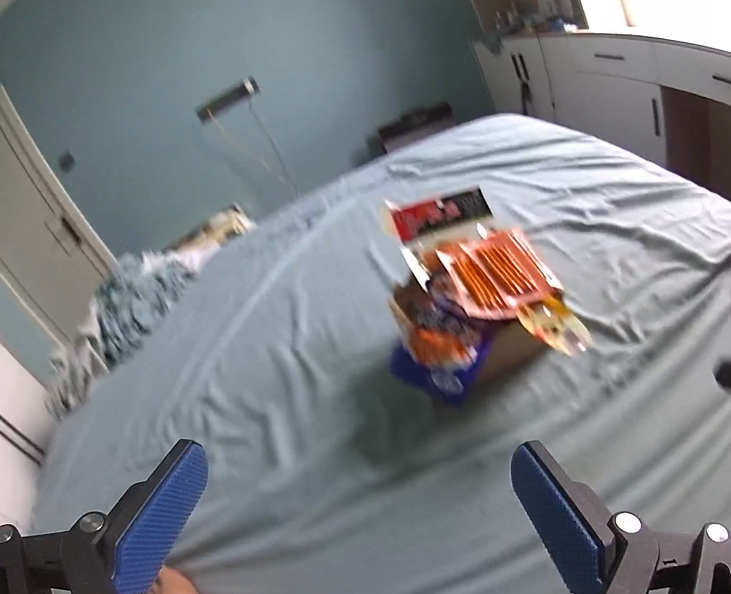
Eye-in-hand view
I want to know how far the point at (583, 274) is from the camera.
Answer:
47.6cm
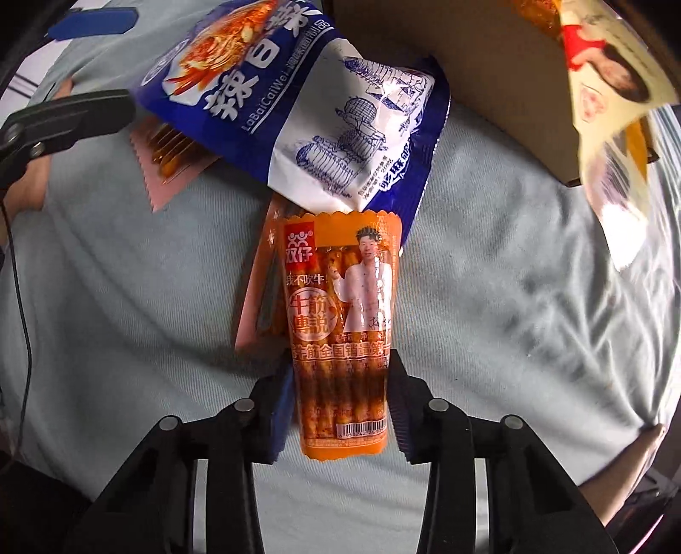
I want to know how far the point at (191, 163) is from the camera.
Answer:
12.1cm
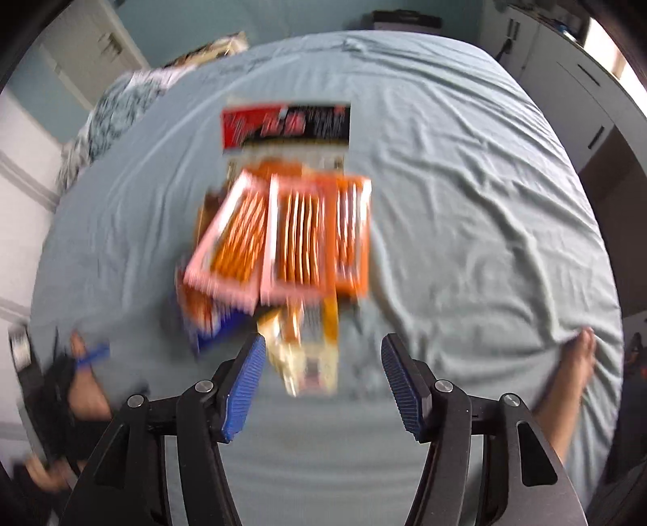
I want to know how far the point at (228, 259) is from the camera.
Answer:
19.4cm
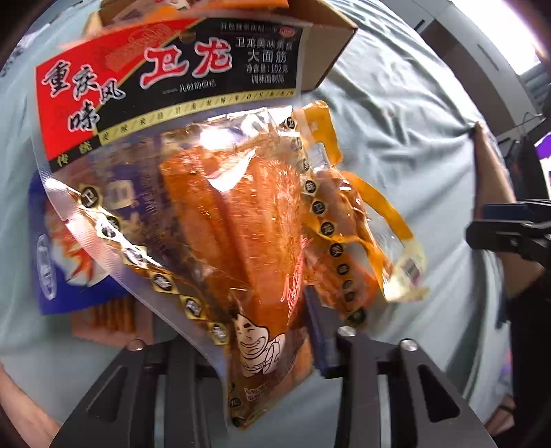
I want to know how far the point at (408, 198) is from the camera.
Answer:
17.1cm
